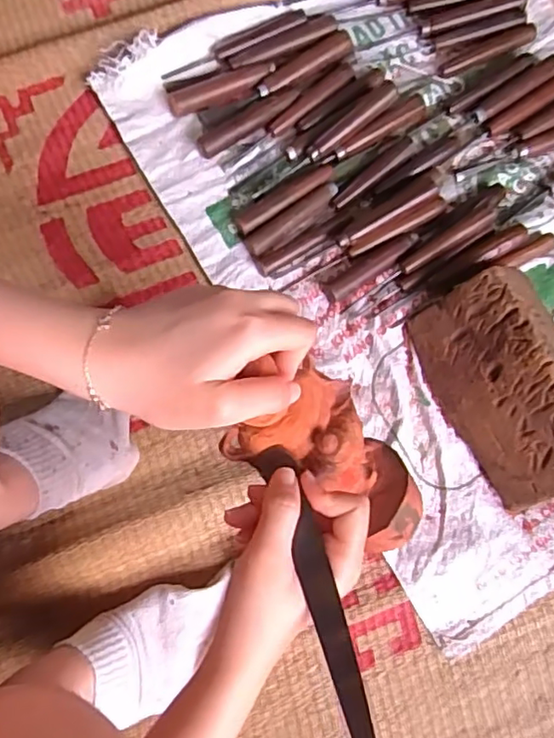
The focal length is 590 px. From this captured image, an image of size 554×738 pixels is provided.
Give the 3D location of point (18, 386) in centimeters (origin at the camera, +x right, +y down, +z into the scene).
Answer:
(-24.8, 1.9, 58.0)

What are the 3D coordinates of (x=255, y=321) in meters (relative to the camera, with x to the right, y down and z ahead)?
(-0.011, -0.024, 0.306)

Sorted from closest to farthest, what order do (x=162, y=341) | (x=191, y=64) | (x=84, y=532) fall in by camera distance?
(x=162, y=341)
(x=84, y=532)
(x=191, y=64)

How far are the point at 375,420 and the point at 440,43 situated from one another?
41.7 cm

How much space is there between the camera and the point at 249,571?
0.315 meters

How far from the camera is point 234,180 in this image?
63.1cm

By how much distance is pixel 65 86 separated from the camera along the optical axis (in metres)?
0.656

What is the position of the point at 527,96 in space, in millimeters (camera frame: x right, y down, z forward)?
(260, -280, 628)

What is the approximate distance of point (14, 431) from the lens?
0.516 meters

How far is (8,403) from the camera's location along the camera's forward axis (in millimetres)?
575

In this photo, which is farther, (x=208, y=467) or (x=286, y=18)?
(x=286, y=18)

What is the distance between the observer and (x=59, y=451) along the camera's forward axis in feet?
1.678

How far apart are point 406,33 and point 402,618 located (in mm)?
605

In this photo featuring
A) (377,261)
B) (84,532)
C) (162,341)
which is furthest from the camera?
(377,261)

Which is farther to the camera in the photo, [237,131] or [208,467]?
[237,131]

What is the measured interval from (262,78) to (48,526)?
50.0cm

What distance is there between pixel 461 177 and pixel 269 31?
0.257 m

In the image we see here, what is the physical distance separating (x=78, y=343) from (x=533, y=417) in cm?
38.9

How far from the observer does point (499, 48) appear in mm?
654

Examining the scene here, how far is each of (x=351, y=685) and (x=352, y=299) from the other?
37.7cm

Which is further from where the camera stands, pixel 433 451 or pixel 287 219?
pixel 287 219

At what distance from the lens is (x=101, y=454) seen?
537mm

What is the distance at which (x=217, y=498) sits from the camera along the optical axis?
53.3 cm
